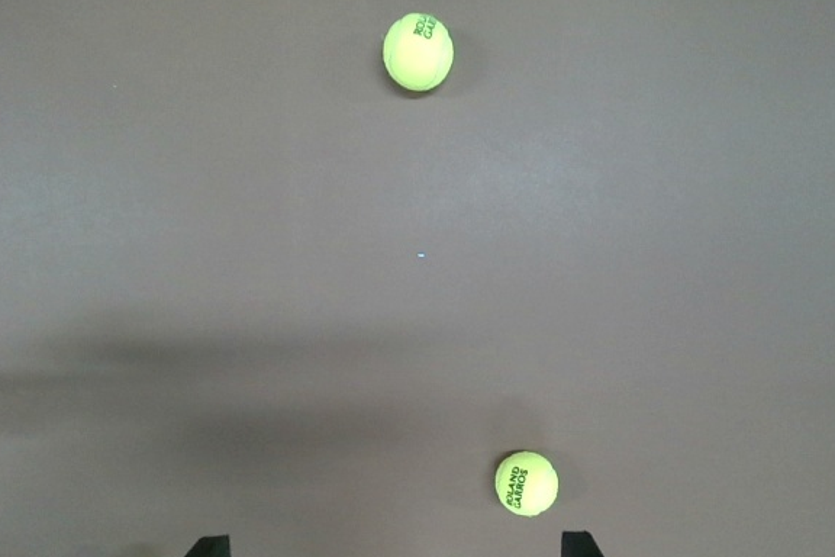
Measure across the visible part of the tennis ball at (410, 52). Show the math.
Real span ~ 6.7 cm
Edge pixels: (383, 52), (453, 52)
Apparent span = 453 - 383 = 70 px
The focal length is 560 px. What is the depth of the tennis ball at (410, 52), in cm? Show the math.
Depth = focal length * real span / apparent span = 560 * 6.7 / 70 = 53.6 cm
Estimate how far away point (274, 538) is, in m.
0.673
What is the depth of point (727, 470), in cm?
65.8
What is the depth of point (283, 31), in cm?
57.6
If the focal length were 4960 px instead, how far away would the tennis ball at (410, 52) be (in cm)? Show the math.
Depth = focal length * real span / apparent span = 4960 * 6.7 / 70 = 474.7 cm
